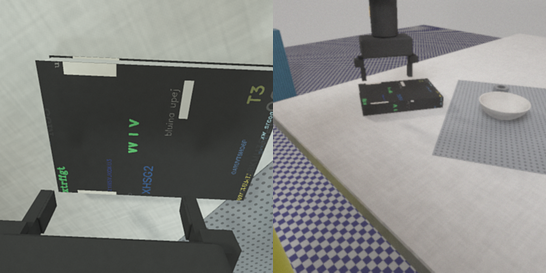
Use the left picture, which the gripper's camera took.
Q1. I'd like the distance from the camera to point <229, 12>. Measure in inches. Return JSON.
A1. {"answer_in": 5.7}

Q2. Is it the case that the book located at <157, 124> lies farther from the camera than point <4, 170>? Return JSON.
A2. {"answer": false}

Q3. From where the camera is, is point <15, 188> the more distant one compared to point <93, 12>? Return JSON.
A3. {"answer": true}

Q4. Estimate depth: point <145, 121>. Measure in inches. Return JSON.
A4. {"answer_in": 6.2}

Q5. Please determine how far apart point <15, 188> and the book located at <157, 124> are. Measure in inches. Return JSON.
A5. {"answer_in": 7.1}

